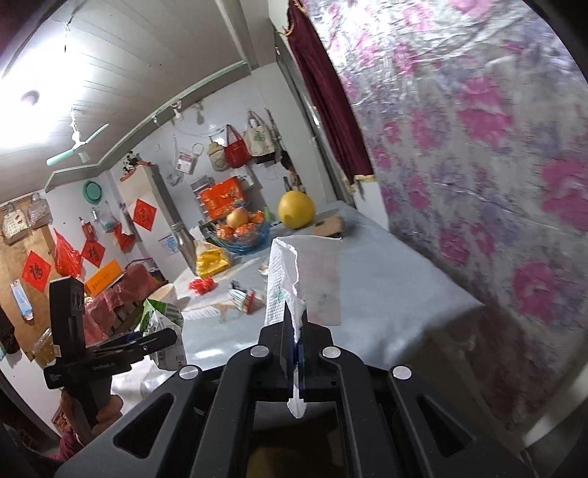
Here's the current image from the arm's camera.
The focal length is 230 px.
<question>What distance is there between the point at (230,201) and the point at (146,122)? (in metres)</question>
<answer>1.46</answer>
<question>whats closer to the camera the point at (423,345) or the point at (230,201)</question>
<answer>point at (423,345)</answer>
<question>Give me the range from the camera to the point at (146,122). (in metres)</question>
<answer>1.89</answer>
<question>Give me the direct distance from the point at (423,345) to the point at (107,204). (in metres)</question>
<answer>3.80</answer>
